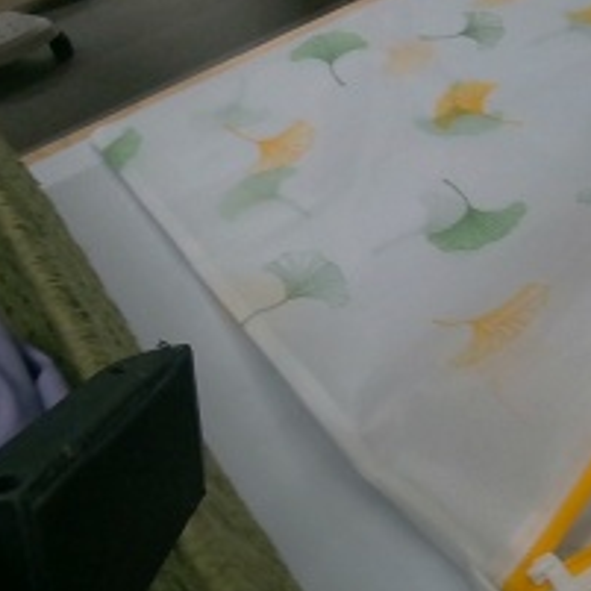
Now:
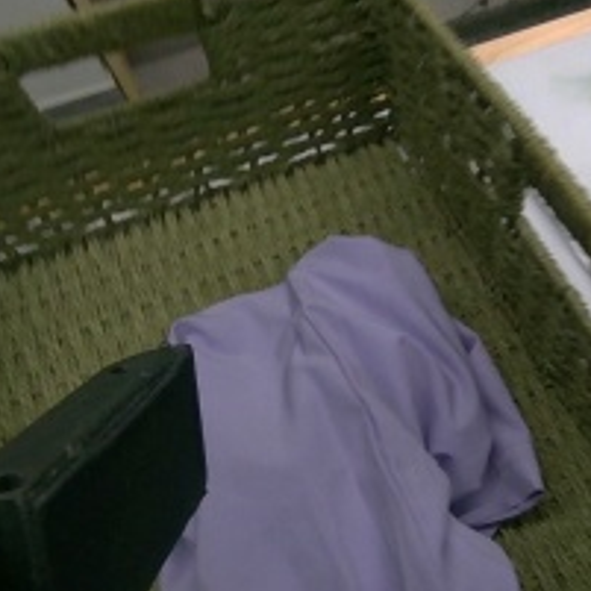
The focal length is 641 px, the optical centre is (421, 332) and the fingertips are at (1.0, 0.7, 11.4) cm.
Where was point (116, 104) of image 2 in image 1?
out of view
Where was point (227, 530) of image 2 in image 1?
out of view
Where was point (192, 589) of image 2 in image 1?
out of view
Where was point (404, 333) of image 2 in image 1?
out of view
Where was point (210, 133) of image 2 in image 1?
out of view
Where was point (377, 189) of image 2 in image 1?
[6, 248]
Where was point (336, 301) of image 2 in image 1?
out of view
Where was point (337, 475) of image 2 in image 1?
out of view
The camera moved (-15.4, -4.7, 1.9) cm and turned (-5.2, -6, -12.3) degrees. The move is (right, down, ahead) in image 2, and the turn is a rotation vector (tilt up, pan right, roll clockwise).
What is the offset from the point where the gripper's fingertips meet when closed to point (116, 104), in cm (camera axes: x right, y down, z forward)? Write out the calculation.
In image 1: out of view, so can't triangulate
Depth by eye ~ 30.1 cm
Right of the camera ~ -14.5 cm
Down from the camera ~ -10.8 cm
Offset = (right, down, depth) - fingertips = (-14.5, -10.8, 30.1) - (1.0, 0.7, 11.4) = (-15.5, -11.5, 18.7) cm
Between the fingers? no
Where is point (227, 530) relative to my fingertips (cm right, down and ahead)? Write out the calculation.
In image 1: out of view, so can't triangulate
Depth by eye ~ 20.5 cm
Right of the camera = (x - centre x) * depth / focal length = (227 - 421) * 20.5 / 641 = -6.2 cm
Down from the camera = (y - centre y) * depth / focal length = (530 - 332) * 20.5 / 641 = 6.3 cm
Offset = (right, down, depth) - fingertips = (-6.2, 6.3, 20.5) - (1.0, 0.7, 11.4) = (-7.2, 5.6, 9.1) cm
Between the fingers? no
